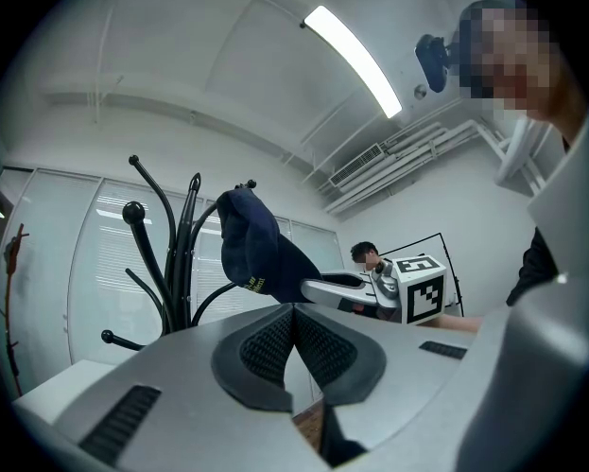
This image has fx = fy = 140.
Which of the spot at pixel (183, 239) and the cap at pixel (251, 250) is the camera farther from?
The spot at pixel (183, 239)

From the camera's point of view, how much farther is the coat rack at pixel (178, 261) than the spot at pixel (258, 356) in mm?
143 mm

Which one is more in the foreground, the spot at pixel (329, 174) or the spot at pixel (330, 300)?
The spot at pixel (330, 300)

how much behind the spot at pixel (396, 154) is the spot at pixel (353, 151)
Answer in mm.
482 mm

